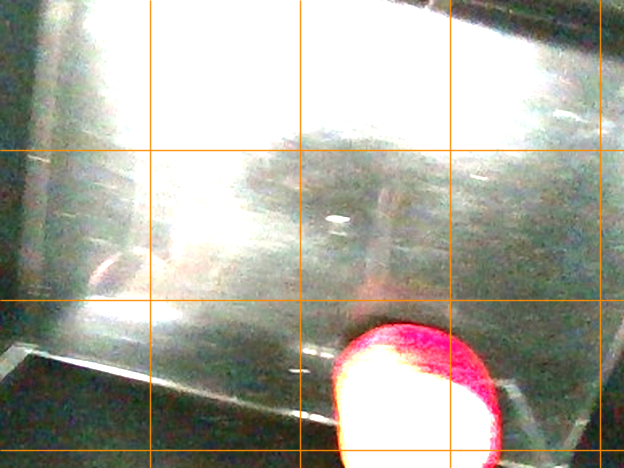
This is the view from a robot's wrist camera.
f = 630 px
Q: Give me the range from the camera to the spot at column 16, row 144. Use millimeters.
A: 282 mm
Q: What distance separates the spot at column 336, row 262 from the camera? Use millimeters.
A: 306 mm
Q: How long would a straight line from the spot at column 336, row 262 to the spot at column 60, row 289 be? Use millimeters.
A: 142 mm
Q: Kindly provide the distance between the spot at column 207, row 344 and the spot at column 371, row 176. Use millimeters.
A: 121 mm
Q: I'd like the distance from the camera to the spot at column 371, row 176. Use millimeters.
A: 293 mm
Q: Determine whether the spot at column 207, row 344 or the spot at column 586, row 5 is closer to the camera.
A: the spot at column 586, row 5
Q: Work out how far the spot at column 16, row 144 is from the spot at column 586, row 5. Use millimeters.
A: 246 mm
